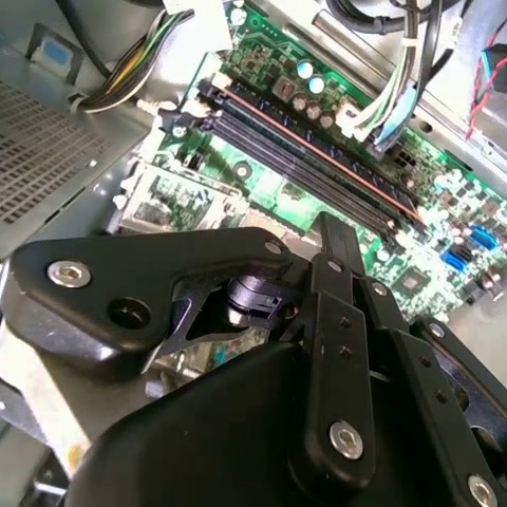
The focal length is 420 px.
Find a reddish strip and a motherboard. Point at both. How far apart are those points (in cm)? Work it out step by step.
Reddish strip: at (329, 158), depth ≈ 23.4 cm
Motherboard: at (269, 157), depth ≈ 25.5 cm
Offset in the image plane ≈ 3.6 cm
Depth offset = 25.5 − 23.4 = 2.1 cm
Straight-line distance = √(offset in the image plane² + depth offset²) = √(3.6² + 2.1²) = 4.2 cm
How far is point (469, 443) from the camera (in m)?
0.073
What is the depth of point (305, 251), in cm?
13.0
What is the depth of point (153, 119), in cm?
25.5
